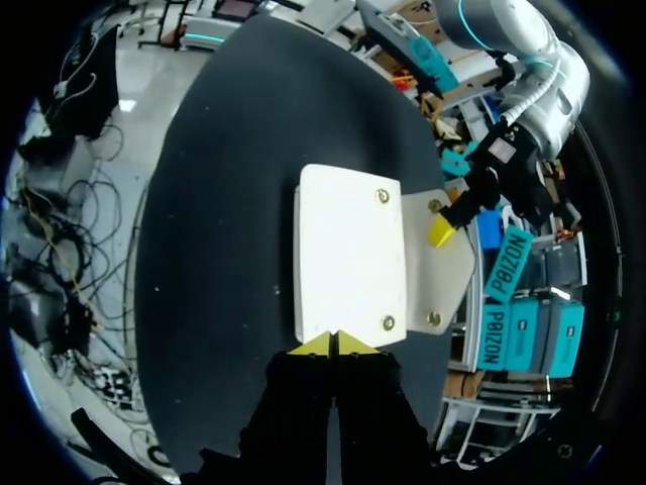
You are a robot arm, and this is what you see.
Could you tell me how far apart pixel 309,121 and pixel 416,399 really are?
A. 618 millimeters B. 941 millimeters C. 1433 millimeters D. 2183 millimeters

A

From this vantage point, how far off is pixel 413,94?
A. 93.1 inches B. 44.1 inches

B

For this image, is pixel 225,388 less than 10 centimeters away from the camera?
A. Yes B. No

B

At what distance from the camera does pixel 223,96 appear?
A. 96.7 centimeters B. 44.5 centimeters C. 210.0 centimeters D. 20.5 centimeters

D

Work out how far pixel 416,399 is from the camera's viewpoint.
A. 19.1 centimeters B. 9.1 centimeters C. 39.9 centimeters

C

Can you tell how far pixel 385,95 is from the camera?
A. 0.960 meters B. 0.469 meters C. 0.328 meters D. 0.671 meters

B

